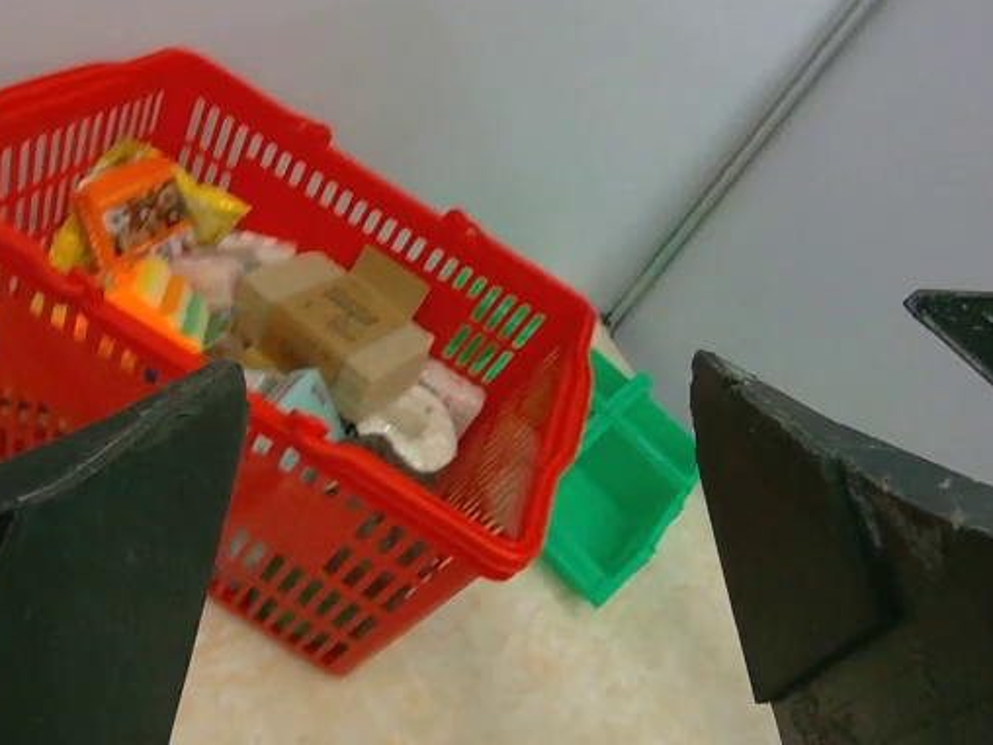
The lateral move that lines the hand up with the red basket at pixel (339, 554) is 7.9 centimetres left.
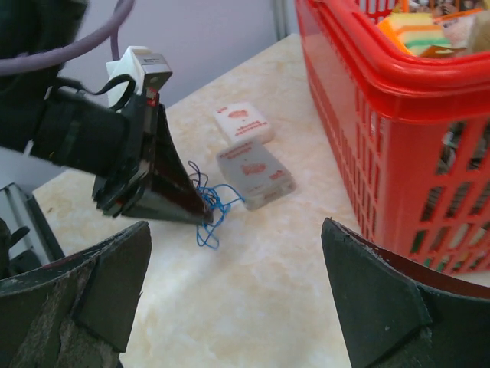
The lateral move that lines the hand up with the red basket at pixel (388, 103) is 6.4 centimetres right.
